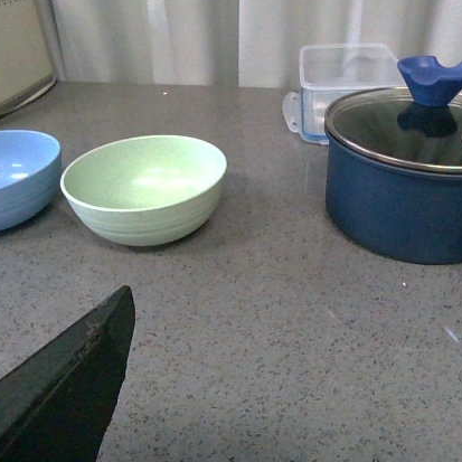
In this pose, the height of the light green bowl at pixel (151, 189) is 5.6 centimetres.
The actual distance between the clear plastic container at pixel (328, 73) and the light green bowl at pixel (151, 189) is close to 41.4 centimetres.
